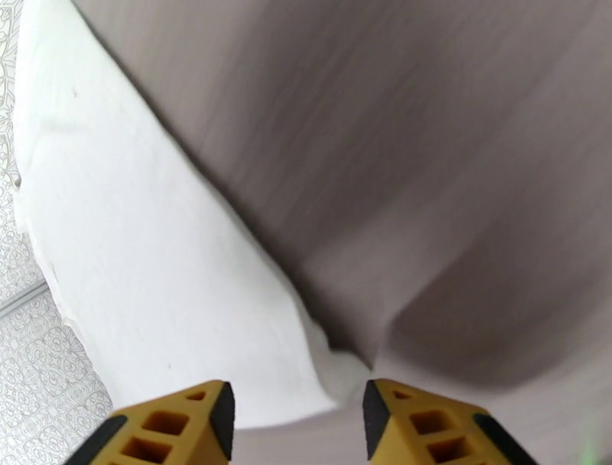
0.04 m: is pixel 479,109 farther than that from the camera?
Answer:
yes
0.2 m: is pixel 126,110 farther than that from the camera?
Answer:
no
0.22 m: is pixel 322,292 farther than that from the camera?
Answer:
no
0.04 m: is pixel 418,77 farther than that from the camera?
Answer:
yes
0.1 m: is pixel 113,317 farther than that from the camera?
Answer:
yes
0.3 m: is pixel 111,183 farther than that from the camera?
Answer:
no
